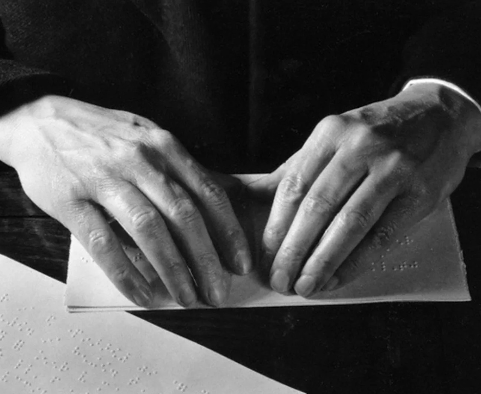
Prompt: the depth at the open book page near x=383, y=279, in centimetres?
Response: 57.8 centimetres

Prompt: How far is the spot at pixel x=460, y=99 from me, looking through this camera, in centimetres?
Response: 65.3 centimetres

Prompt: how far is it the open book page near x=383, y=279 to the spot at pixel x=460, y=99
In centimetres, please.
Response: 16.0 centimetres

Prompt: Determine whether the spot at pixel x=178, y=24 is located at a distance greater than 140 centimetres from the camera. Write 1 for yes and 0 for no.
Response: 0

